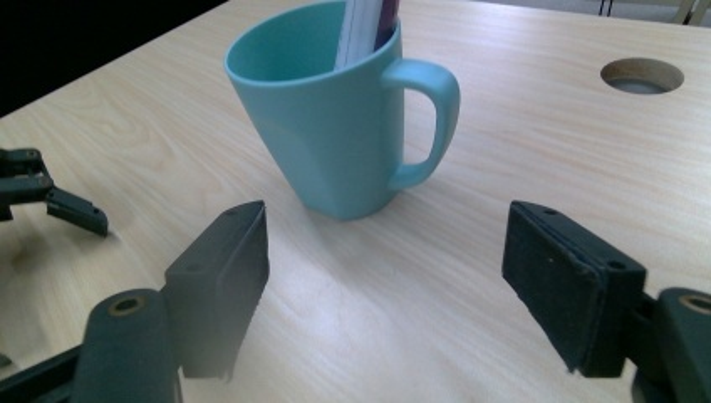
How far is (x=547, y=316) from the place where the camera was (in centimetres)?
8.2

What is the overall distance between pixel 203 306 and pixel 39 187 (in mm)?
244

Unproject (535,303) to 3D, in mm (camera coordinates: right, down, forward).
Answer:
(43, 24, 86)

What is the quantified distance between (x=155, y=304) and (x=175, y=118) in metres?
0.337

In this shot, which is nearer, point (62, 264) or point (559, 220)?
point (559, 220)

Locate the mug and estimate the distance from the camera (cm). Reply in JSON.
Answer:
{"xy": [336, 126], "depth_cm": 16.6}

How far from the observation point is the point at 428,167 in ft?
0.613

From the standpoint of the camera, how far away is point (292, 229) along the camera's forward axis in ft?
0.754

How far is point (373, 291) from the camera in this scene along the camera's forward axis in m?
0.191

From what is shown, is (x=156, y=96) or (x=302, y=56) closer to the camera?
(x=302, y=56)

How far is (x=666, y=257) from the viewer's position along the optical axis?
17.6 cm

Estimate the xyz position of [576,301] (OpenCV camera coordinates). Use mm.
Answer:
(44, 20, 72)

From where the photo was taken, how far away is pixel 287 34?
8.20 inches

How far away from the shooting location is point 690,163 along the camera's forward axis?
209 mm

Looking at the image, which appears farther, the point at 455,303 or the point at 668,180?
the point at 668,180

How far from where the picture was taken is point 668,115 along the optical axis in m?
0.236

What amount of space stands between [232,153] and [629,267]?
280mm

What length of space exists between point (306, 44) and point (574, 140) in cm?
18.2
